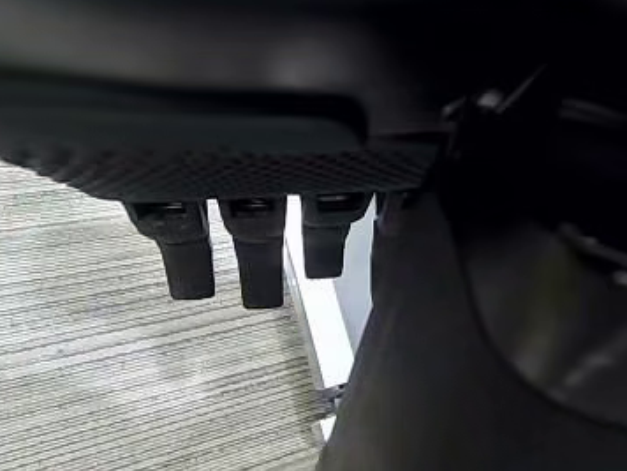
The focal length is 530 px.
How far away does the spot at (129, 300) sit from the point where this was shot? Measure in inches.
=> The camera is 24.7 in from the spot at (129, 300).
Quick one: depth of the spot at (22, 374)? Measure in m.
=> Its depth is about 0.573 m.
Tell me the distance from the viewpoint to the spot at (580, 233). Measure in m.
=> 0.056 m, roughly.
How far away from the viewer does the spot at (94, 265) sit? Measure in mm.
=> It's about 624 mm away.
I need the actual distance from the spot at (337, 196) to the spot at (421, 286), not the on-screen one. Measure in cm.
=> Around 4.4 cm.
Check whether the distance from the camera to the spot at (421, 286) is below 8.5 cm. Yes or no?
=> Yes.
